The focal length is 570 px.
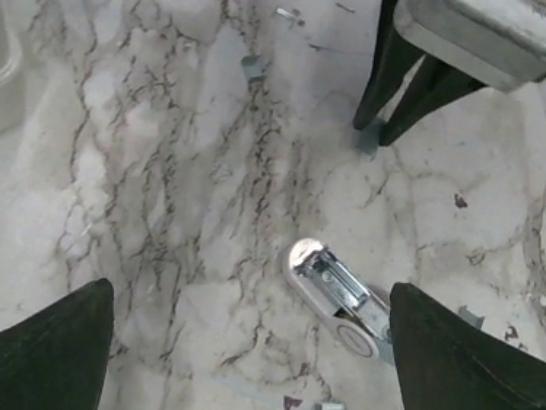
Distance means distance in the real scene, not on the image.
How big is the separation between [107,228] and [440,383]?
0.634ft

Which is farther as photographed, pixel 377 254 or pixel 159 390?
pixel 377 254

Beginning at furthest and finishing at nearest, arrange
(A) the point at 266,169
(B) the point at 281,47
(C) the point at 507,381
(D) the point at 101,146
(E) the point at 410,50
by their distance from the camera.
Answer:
(B) the point at 281,47, (A) the point at 266,169, (D) the point at 101,146, (E) the point at 410,50, (C) the point at 507,381

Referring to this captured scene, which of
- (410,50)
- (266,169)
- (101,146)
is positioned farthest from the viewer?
(266,169)

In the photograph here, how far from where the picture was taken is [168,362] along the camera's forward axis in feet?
0.832

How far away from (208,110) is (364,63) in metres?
0.103

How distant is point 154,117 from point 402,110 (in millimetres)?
123

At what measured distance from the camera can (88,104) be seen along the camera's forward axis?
27.7 cm

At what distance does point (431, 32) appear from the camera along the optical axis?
0.496 feet

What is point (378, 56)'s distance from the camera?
0.291 m

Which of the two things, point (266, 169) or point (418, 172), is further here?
point (418, 172)

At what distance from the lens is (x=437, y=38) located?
152mm

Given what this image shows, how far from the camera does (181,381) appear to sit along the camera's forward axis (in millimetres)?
253

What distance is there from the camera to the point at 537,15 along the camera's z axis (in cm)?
13.7

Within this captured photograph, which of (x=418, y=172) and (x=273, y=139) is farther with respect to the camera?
(x=418, y=172)

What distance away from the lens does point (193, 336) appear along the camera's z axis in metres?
0.261

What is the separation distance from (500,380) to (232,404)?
193mm

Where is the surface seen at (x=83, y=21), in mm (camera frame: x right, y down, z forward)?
(-95, -92, 289)

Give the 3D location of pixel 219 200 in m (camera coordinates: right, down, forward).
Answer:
(-0.026, -0.002, 0.284)

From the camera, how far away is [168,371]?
0.829 feet

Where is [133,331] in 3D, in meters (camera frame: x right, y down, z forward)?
(-0.062, 0.057, 0.253)

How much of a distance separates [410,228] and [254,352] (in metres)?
0.113

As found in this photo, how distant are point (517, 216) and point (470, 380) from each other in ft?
0.925
